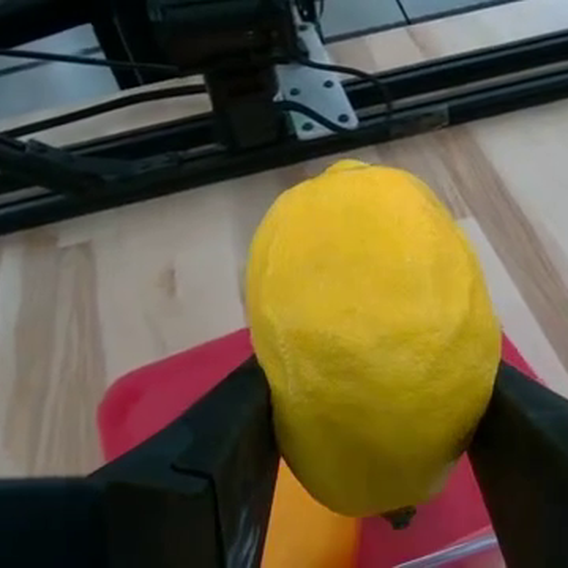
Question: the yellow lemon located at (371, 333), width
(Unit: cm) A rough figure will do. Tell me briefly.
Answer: My estimate is 4cm.

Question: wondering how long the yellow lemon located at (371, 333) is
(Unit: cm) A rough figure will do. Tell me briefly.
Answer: Probably 6cm.

